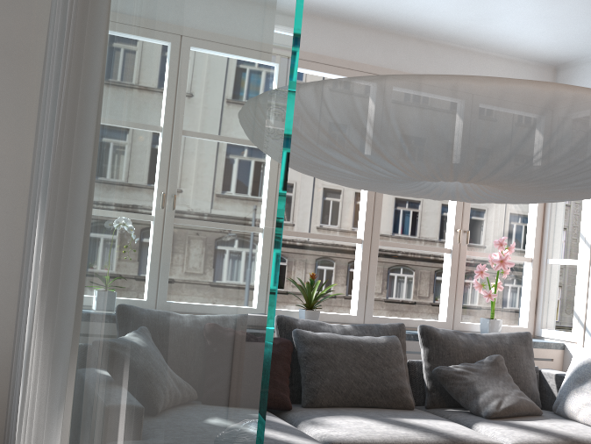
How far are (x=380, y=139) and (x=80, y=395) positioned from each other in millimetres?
1072

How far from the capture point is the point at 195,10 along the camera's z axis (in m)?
1.25

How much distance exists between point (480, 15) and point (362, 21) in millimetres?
762

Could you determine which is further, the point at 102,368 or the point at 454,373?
the point at 454,373

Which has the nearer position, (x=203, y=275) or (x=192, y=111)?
(x=203, y=275)

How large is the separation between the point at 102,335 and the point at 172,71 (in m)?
0.74

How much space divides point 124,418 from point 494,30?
4229 mm

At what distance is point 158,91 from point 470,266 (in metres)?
52.9

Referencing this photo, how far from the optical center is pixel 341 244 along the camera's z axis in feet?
179

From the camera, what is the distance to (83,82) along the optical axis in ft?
5.95

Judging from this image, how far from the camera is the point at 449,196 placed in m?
2.83

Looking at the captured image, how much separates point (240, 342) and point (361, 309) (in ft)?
14.0

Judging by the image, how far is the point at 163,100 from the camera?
1.42 metres

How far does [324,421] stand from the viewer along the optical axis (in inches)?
144

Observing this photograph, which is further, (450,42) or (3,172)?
(450,42)

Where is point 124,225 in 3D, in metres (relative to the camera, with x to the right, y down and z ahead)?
(-0.37, 0.01, 1.68)

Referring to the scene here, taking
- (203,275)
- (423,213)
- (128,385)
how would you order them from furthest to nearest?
(423,213) → (128,385) → (203,275)

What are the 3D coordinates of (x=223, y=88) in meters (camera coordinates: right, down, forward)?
(-0.10, -0.18, 1.05)

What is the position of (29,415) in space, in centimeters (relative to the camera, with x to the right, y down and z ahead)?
(-61, 44, 175)

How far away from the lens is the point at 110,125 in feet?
6.70

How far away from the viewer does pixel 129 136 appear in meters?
1.75

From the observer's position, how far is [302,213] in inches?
2180

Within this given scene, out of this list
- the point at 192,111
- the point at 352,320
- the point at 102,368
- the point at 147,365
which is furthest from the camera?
the point at 352,320
